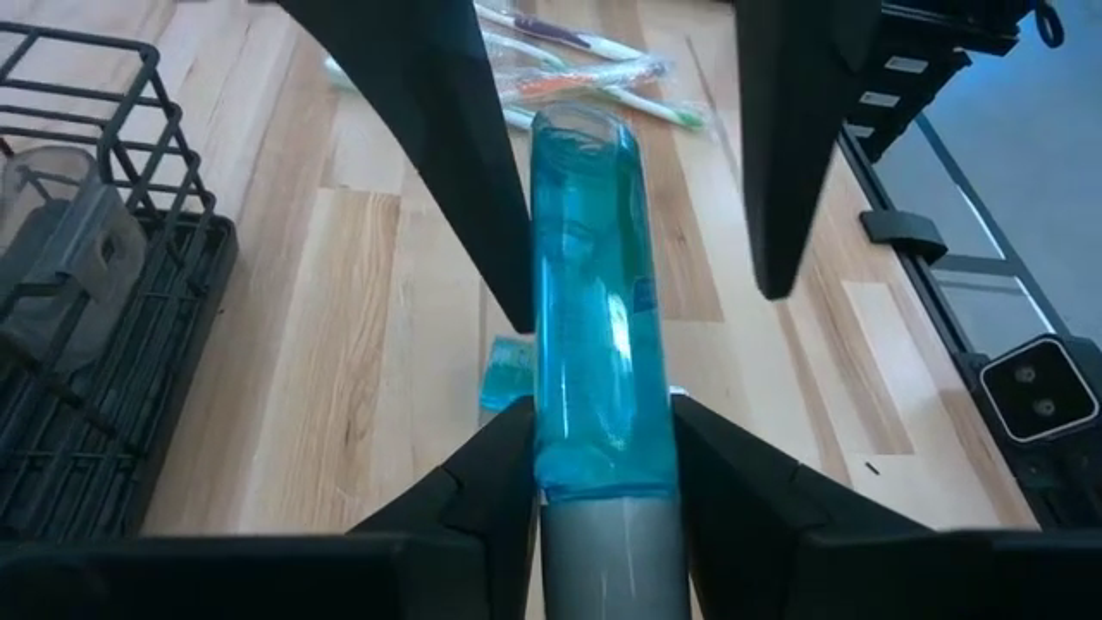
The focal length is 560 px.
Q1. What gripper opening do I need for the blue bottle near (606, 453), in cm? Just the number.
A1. 2.0

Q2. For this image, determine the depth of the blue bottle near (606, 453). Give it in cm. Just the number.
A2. 8.2

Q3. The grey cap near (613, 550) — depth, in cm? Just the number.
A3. 7.7

